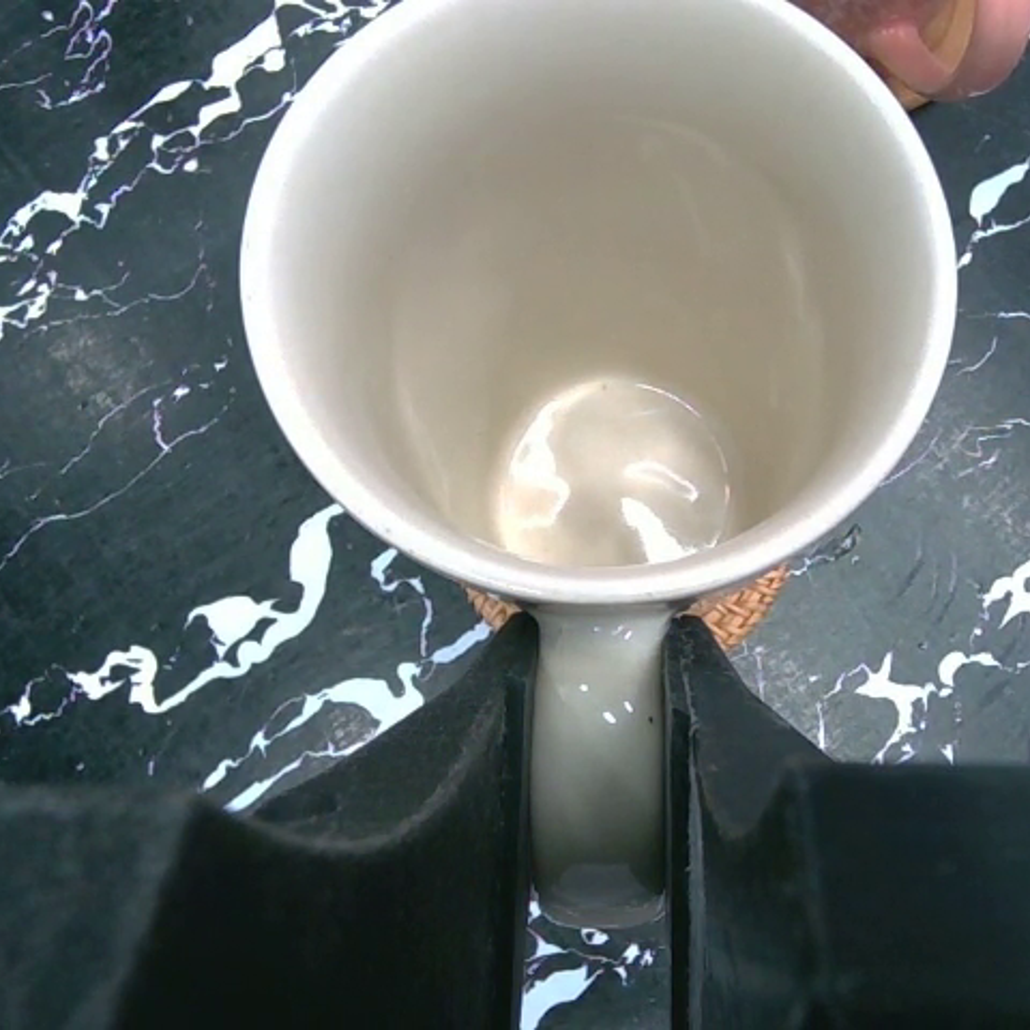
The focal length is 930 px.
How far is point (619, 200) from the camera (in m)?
0.154
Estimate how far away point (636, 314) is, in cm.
17.0
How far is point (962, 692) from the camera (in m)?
0.259
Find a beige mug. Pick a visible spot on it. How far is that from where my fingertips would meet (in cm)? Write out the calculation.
Where the fingertips would meet: at (604, 635), depth: about 14.9 cm
Beige mug: at (601, 280), depth: about 16.5 cm
Ahead = object depth - fingertip depth = 16.5 - 14.9 = 1.6 cm
Right of the fingertips: about -0.1 cm
Down from the fingertips: about -6.1 cm
Total distance = sqrt(ahead^2 + right^2 + down^2) = sqrt(1.6^2 + (-0.1)^2 + (-6.1)^2) = 6.3 cm
